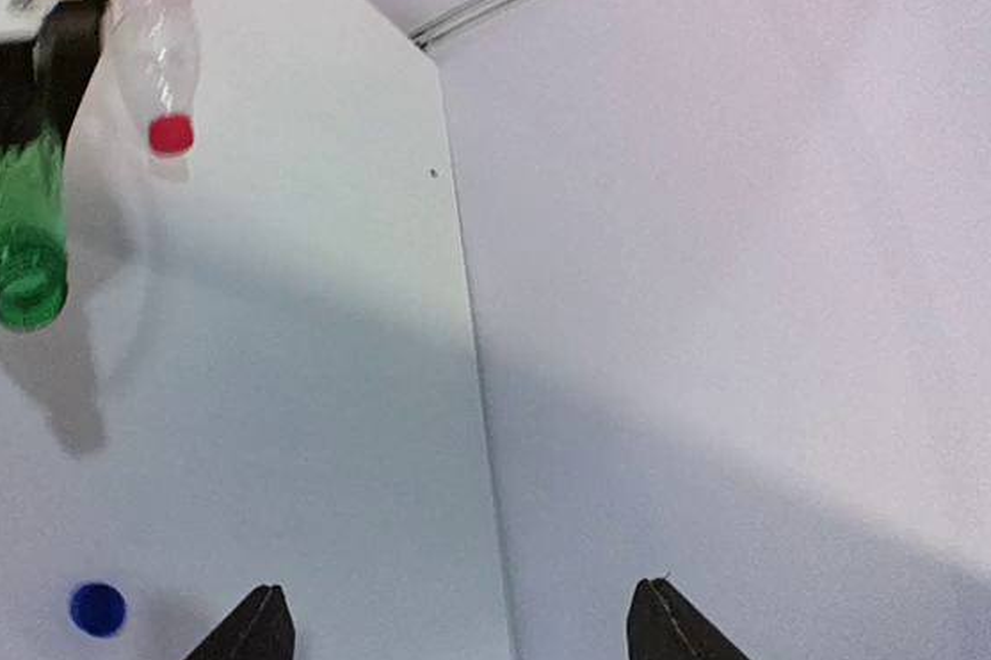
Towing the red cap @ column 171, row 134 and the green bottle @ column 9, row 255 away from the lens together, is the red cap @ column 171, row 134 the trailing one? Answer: no
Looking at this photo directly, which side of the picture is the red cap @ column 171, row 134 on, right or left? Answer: left
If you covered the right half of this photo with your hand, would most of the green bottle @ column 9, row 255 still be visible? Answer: yes
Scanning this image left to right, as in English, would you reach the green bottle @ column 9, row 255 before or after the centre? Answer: before
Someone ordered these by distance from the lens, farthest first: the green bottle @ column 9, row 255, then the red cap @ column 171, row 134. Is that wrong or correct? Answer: wrong
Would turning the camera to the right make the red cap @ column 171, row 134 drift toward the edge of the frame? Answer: yes
